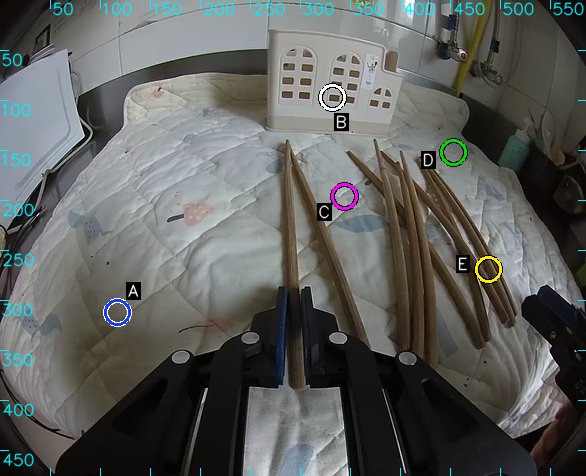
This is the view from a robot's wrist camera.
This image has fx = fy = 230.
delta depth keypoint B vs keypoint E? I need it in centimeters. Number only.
10.8
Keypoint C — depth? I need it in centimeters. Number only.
19.3
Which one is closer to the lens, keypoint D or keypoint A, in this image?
keypoint A
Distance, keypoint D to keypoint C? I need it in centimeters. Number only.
30.1
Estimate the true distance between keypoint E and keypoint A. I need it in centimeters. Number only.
28.8
